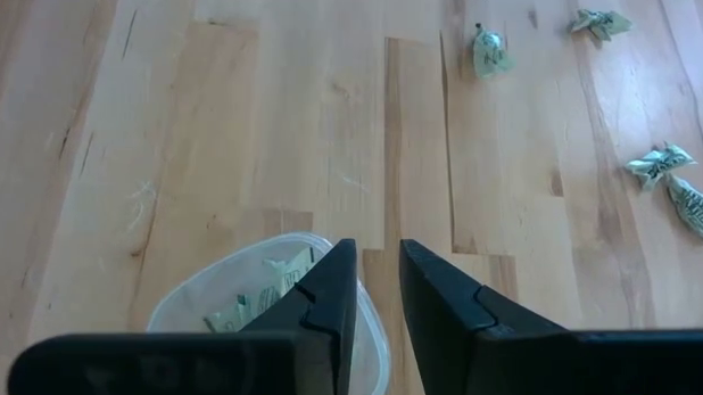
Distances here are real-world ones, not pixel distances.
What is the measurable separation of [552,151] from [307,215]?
0.602ft

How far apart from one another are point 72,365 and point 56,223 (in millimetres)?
201

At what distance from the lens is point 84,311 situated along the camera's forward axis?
18.2cm

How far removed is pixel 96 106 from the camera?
0.212m

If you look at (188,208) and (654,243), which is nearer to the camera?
(188,208)

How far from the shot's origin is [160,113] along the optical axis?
0.218m

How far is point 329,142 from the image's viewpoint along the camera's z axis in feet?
0.770

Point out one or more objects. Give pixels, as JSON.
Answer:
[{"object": "clear tub", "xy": [223, 299]}]

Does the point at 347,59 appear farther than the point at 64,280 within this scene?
Yes

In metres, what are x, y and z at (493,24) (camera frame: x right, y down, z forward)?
(0.112, -0.137, 0.292)

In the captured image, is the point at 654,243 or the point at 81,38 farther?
the point at 654,243

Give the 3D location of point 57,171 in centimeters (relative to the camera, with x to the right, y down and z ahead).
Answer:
(-15.9, -1.4, 19.7)

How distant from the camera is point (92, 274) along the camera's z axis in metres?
0.187

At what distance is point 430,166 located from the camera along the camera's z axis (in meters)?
0.244

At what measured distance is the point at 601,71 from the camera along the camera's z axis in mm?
301

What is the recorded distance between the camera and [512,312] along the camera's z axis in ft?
0.217

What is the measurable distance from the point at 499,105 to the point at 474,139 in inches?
1.48

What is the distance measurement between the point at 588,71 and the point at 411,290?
11.73 inches
